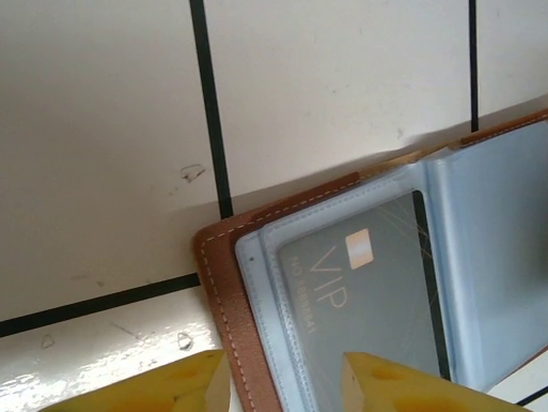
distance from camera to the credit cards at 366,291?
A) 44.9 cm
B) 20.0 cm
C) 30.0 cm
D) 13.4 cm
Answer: D
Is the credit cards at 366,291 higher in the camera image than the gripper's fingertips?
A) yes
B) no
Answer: A
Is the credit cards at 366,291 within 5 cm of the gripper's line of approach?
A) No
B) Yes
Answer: B
